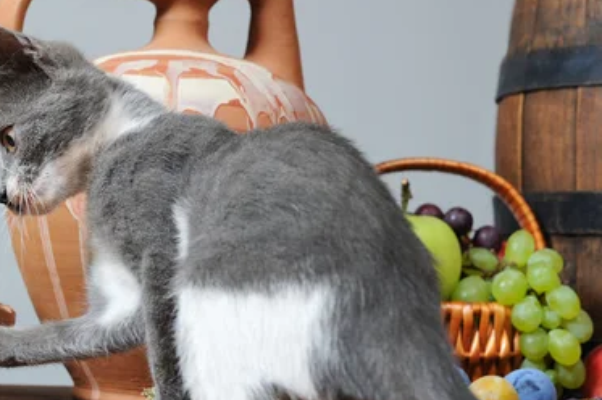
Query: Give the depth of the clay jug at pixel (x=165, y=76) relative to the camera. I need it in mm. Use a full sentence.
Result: The clay jug at pixel (x=165, y=76) is at a depth of 1087 mm.
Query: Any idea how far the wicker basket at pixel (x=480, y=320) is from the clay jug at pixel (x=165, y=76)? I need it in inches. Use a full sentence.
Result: The Euclidean distance from the wicker basket at pixel (x=480, y=320) to the clay jug at pixel (x=165, y=76) measures 10.8 in.
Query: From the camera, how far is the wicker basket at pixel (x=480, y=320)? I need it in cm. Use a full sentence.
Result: From where the picture was taken, the wicker basket at pixel (x=480, y=320) is about 115.2 cm away.
